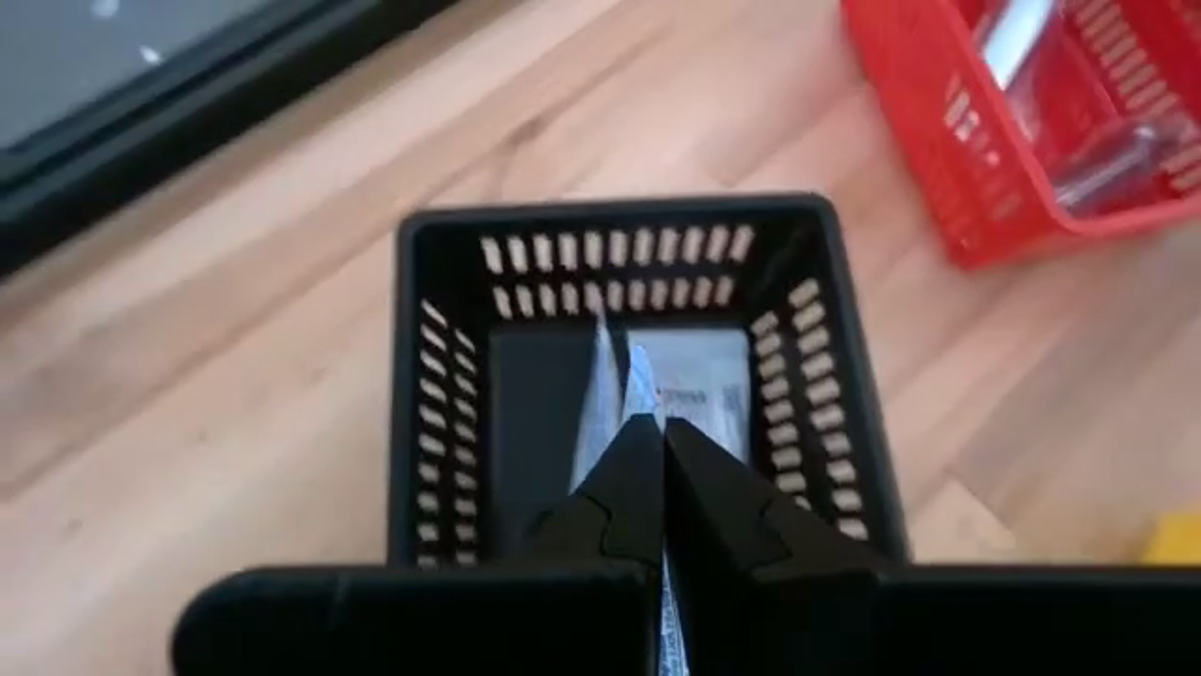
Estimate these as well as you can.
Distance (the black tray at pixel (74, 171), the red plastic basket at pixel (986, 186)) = 28.6 cm
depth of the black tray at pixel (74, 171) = 19.4 cm
